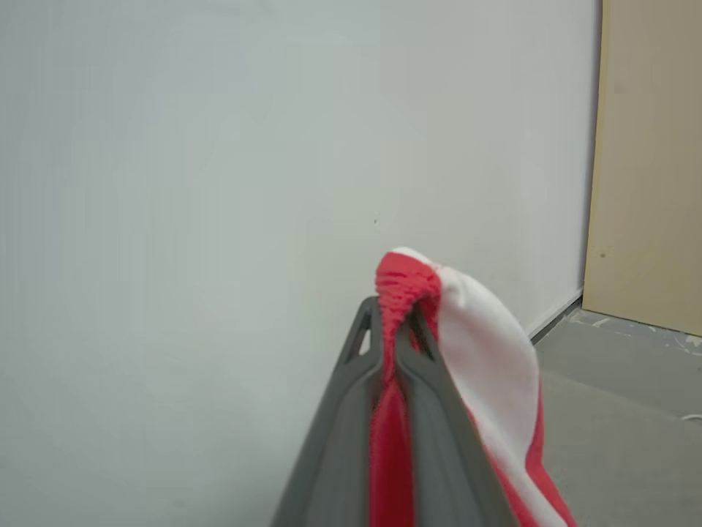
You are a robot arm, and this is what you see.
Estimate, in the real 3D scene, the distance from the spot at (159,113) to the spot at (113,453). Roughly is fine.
About 15 inches.
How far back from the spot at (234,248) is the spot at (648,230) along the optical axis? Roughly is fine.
By about 20 inches.
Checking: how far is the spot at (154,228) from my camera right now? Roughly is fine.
The spot at (154,228) sits about 16 inches away.
